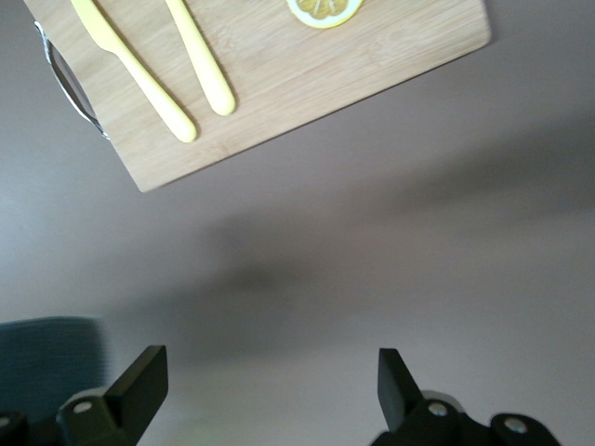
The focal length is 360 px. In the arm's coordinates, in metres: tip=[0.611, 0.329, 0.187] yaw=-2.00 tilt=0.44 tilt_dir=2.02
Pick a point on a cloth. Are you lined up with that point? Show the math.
Cloth: at (46, 362)
Going straight down, the gripper lands at: (345, 204)
Offset right in the picture ≈ -0.173 m
Offset up in the picture ≈ -0.066 m
Picture right, in the arm's axes = (cos(yaw), sin(yaw)) = (cos(-2.00), sin(-2.00)) = (-0.416, -0.909)
Picture up, in the arm's axes = (-sin(yaw), cos(yaw)) = (0.909, -0.416)
Move = offset right * picture right + offset up * picture up = -0.173 * (-0.416, -0.909) + (-0.066) * (0.909, -0.416) = (0.012, 0.185) m
Goal = tip + move = (0.611, 0.329) + (0.012, 0.185) = (0.623, 0.514) m
Distance to move = sqrt(0.012^2 + 0.185^2) = 0.185 m
Lined up (within 0.02 m)? 0.185 >= 0.02, so no
